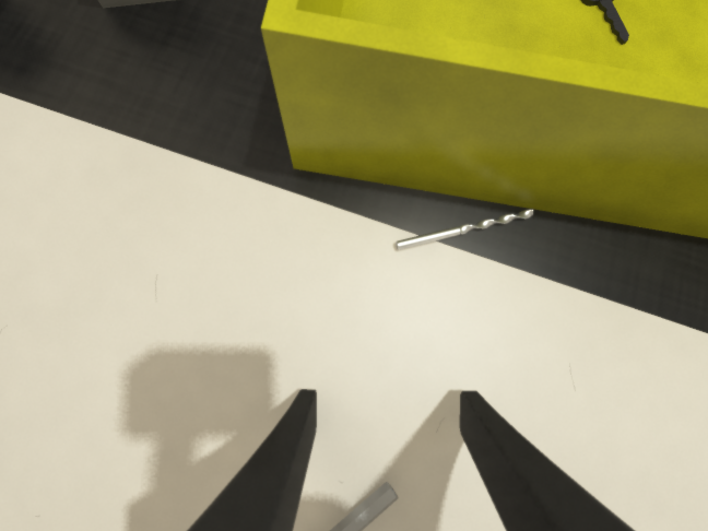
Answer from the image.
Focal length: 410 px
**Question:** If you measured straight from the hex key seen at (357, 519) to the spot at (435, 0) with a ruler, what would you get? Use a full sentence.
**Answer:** distance from the hex key seen at (357, 519) to the spot at (435, 0) is roughly 23.4 cm

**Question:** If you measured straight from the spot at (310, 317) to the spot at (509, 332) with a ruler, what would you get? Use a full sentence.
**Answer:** distance from the spot at (310, 317) to the spot at (509, 332) is roughly 8.4 cm

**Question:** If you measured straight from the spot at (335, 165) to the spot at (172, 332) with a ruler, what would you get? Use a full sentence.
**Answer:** distance from the spot at (335, 165) to the spot at (172, 332) is roughly 9.5 cm

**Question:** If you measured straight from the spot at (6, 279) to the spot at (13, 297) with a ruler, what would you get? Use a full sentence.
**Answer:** distance from the spot at (6, 279) to the spot at (13, 297) is roughly 0.9 cm

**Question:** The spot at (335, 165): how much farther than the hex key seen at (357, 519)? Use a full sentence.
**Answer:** Relative to the hex key seen at (357, 519), the spot at (335, 165) is further back by 2.4 cm.

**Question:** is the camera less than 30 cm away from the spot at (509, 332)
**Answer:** yes

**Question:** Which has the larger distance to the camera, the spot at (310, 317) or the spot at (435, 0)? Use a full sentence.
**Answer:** Of the spot at (310, 317) and the spot at (435, 0), the more remote from the camera is the spot at (435, 0).

